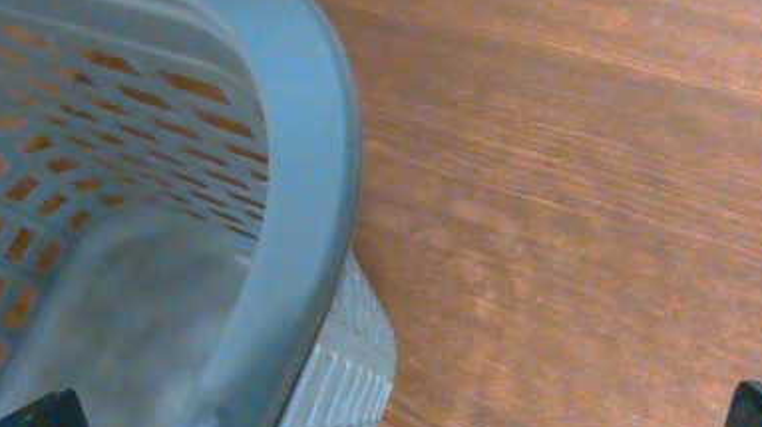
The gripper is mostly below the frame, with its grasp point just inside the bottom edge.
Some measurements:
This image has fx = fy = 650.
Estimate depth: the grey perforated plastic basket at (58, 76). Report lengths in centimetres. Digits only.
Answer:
24.6
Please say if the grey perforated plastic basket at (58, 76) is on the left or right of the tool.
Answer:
left
